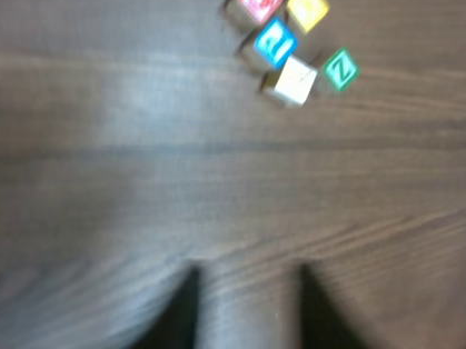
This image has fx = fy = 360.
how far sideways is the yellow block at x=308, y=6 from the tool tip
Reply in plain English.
My estimate is 2.1 inches right.
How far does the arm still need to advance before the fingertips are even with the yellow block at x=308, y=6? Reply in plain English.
About 10.0 inches.
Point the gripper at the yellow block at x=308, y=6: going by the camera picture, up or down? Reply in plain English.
Looks like up.
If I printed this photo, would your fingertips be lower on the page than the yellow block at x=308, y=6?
Yes.
